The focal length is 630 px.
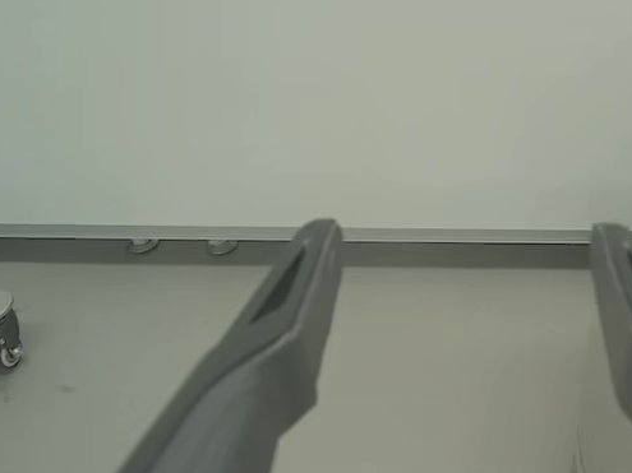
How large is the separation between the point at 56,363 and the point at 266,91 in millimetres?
374

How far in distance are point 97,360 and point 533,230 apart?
489mm

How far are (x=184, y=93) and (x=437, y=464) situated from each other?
1.395 feet

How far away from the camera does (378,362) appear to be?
0.669 metres

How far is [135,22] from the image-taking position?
600 millimetres

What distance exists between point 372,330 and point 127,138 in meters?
0.328

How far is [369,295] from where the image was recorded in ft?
2.436

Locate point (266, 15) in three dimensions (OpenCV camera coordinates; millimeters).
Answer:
(-44, -199, 570)

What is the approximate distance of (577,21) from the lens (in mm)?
511

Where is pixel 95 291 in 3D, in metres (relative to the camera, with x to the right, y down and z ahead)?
(-0.258, 0.064, 0.822)

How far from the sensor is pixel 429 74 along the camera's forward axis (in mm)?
574

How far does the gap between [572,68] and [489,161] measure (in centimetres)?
12.9

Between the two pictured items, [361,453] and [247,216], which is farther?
[247,216]

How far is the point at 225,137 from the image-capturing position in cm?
66.6

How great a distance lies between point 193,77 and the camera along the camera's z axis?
62.7 cm

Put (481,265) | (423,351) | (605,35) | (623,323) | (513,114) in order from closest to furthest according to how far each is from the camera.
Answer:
(623,323)
(605,35)
(513,114)
(423,351)
(481,265)

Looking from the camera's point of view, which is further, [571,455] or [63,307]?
[63,307]

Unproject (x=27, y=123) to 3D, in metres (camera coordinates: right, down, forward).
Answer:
(-0.291, -0.118, 0.702)

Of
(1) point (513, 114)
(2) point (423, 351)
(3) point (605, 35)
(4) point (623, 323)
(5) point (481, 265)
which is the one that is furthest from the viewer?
(5) point (481, 265)

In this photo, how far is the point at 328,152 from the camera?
654 mm

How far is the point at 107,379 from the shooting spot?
713mm

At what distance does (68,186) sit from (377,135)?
1.157 ft
